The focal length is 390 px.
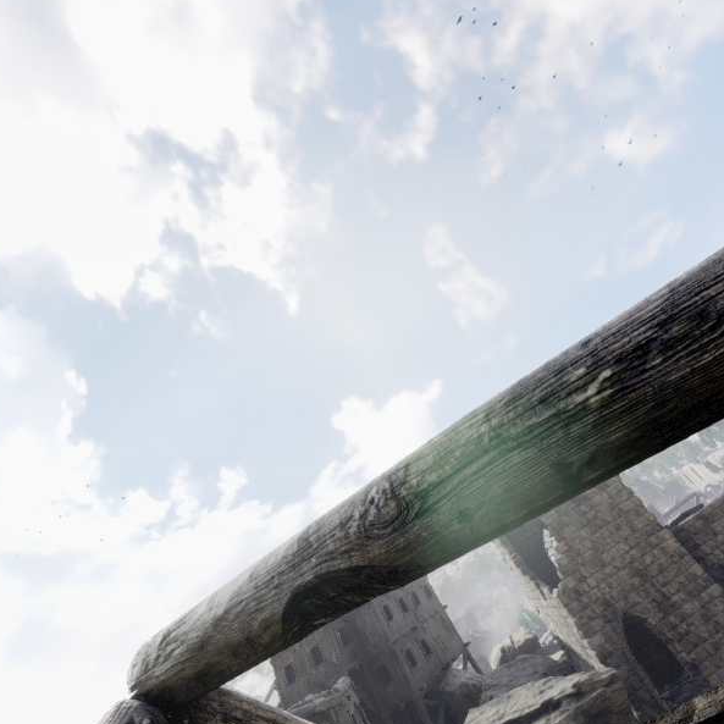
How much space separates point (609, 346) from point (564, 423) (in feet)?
0.98

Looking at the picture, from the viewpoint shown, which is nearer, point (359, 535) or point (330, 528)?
point (359, 535)

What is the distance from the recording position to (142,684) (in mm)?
2218

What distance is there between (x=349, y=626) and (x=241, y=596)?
2832 centimetres

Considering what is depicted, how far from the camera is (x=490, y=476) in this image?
1.39 m

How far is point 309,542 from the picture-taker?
1.83 m

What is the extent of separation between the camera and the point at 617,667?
15.4 metres

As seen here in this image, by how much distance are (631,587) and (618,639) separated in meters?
2.13

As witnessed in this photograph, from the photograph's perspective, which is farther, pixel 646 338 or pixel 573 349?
pixel 573 349

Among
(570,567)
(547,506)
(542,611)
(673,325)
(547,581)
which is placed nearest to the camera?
(673,325)

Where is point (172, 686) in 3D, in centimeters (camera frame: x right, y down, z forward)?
(-101, 174, 214)

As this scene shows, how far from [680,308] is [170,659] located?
112 inches

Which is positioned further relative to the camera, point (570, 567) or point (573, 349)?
point (570, 567)

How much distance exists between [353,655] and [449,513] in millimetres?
28682

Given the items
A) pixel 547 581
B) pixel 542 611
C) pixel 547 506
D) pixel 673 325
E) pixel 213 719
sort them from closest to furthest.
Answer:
pixel 673 325, pixel 547 506, pixel 213 719, pixel 542 611, pixel 547 581

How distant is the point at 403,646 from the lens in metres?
24.5

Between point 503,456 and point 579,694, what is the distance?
1909 centimetres

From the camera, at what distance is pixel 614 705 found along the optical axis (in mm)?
13680

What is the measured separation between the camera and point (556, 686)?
15.4m

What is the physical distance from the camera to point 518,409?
1.40 m

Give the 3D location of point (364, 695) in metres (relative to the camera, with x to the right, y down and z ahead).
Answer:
(0.20, 19.21, 22.61)

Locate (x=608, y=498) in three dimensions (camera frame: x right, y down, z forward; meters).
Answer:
(11.95, 6.63, 18.54)

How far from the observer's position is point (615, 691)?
45.4 feet
